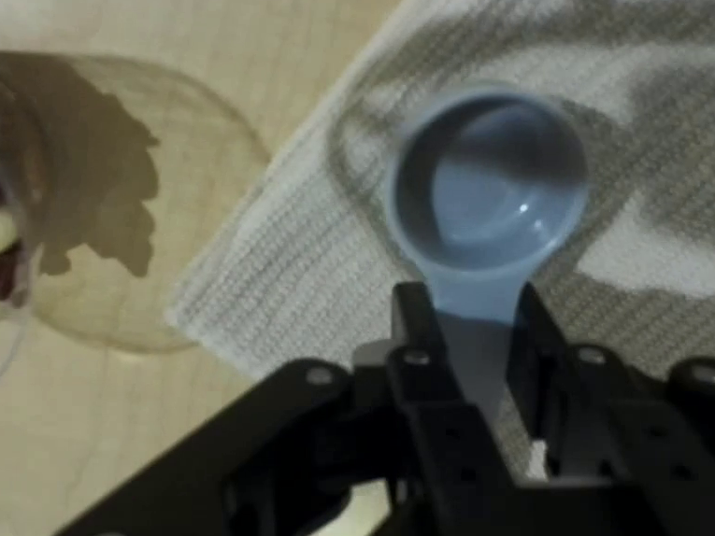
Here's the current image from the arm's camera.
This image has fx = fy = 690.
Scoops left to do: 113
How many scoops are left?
There are 113 scoops left to do.

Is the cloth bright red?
No, it's whitish-grey.

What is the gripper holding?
It is holding a blue-grey scoop by its handle.

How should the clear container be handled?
Grip it gently and keep it upright so its contents don't spill.

Which is nearer to the camera, would you say: the blue-grey measuring spoon at <480, 246> or point <345, 498>? Reply in plain English.
Point <345, 498> is in front.

